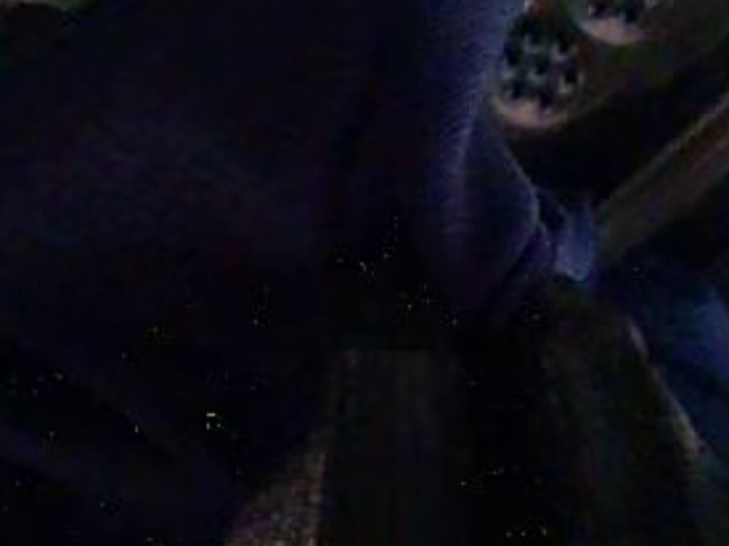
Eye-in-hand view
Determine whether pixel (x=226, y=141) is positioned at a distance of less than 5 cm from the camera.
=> Nope.
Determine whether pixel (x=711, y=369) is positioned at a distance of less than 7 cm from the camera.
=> Nope.
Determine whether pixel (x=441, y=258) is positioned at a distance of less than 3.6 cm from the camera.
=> Nope.
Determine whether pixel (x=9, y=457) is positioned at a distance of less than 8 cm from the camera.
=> Nope.
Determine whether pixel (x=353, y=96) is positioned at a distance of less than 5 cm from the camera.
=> Nope.
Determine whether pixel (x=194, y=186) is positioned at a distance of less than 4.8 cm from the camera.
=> Nope.
